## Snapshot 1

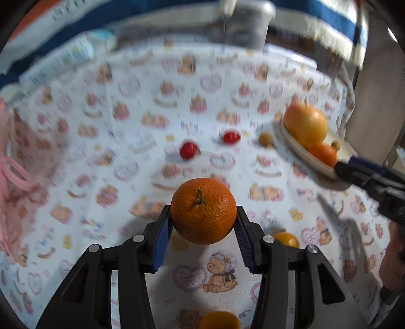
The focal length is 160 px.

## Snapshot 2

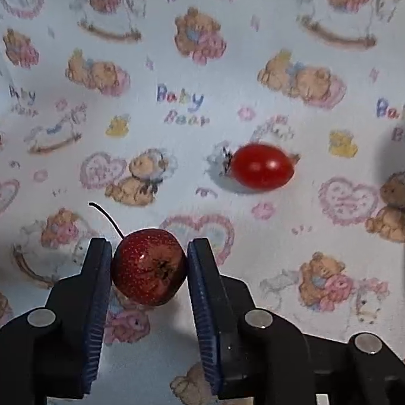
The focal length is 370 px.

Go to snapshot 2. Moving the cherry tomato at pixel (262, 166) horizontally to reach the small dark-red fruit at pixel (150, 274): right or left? left
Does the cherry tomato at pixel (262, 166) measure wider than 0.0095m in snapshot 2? yes
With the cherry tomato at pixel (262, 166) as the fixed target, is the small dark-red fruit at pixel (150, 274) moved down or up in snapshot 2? up
